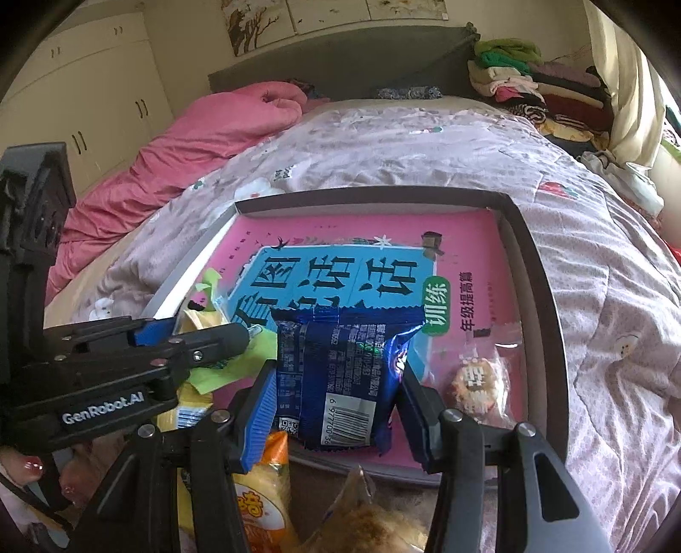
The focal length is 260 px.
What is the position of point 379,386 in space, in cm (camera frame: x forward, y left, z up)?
(9.5, -1.6, -3.4)

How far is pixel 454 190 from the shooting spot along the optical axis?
0.206 meters

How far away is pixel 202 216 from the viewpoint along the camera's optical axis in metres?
0.340

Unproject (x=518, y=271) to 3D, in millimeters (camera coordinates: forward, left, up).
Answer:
(155, -130, 19)

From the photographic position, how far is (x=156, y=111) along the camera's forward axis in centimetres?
163.5

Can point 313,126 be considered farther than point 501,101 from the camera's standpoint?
No

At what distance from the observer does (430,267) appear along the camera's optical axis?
0.187m

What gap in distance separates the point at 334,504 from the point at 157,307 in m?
0.221

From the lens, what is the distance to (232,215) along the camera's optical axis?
28.4 centimetres

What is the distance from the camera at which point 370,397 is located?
96 millimetres

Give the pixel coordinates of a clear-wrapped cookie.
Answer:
(477,383)

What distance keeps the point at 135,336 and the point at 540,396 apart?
0.757 feet

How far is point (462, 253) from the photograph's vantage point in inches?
7.35

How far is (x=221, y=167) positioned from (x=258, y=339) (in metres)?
0.647

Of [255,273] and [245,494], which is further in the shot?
[255,273]

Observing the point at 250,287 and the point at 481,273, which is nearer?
the point at 481,273

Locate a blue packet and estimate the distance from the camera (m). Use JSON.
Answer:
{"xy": [345, 379], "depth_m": 0.100}

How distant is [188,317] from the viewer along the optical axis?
0.460ft

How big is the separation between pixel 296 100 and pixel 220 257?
48.13 inches
